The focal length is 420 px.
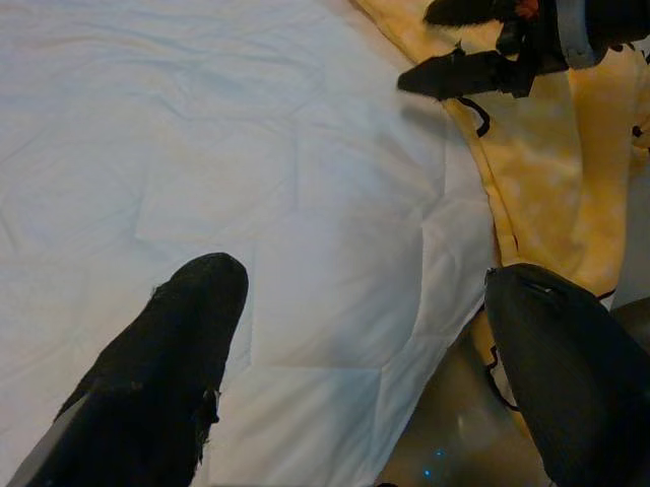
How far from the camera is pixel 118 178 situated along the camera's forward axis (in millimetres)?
335

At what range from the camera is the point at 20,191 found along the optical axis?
0.340 m

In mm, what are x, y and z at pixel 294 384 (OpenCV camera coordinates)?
(-24, 91, 271)

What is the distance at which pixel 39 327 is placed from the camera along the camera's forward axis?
0.282 m

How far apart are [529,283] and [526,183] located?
268 mm

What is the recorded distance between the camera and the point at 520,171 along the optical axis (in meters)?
0.320

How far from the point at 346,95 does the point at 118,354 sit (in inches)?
12.52

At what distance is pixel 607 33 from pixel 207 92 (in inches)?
11.78

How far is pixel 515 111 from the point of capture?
1.053 feet

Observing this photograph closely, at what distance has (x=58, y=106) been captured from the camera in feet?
1.257

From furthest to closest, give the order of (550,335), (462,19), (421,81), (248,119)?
(248,119), (421,81), (462,19), (550,335)

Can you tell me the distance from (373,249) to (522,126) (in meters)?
0.154

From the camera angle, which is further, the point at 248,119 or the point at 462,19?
the point at 248,119

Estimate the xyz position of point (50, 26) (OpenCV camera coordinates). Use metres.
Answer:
(-0.302, -0.235, 0.442)

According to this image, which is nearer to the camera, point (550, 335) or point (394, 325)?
point (550, 335)

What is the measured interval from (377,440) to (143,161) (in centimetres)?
28.5

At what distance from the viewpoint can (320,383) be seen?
276mm

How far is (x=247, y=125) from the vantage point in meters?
0.347

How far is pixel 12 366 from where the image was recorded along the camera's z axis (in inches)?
10.67

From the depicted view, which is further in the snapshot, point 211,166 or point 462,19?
point 211,166

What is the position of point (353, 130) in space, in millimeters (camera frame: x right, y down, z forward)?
(19, -91, 330)

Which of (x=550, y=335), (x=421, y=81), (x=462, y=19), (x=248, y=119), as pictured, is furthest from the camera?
(x=248, y=119)

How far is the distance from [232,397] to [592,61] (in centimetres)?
28.6
